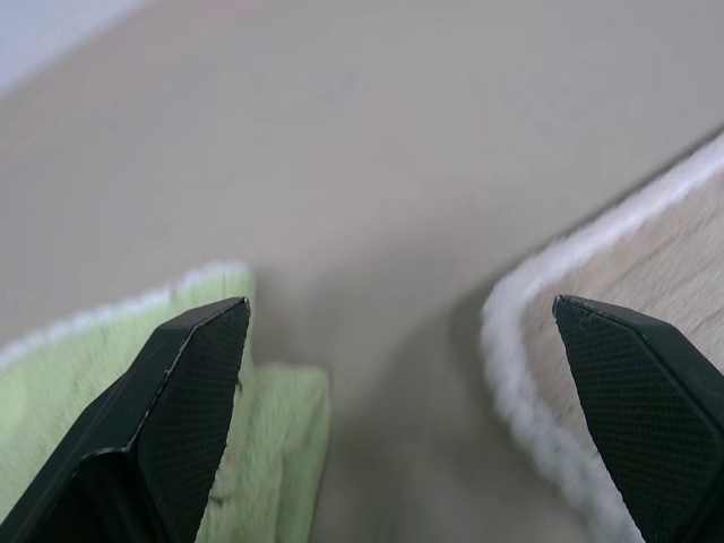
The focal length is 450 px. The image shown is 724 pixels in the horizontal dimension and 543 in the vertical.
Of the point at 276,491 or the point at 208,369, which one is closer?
the point at 208,369

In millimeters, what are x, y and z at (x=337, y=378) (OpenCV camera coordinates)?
(-9, 38, 160)

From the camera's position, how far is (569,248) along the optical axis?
5.99 inches

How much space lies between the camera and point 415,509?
128mm

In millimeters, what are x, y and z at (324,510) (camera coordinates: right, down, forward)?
(-12, 74, 138)

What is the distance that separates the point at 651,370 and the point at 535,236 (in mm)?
96

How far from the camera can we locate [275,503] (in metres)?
0.14

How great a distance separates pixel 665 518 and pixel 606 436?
17 mm

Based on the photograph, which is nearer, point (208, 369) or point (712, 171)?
point (208, 369)

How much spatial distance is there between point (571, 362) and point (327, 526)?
0.09 meters

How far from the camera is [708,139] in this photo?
0.16 m

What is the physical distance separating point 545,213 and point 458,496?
0.10 meters

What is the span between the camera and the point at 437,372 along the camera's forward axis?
0.480 feet

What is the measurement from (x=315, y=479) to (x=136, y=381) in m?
0.10

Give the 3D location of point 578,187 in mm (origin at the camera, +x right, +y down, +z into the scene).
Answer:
(81, -32, 165)

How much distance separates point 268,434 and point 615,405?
10.6 cm

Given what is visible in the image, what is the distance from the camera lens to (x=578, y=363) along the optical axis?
9.4cm

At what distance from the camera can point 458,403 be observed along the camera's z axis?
13.8cm

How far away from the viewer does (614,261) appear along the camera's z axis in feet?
0.47

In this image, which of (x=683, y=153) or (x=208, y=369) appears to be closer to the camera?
(x=208, y=369)

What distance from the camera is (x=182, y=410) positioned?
0.221ft
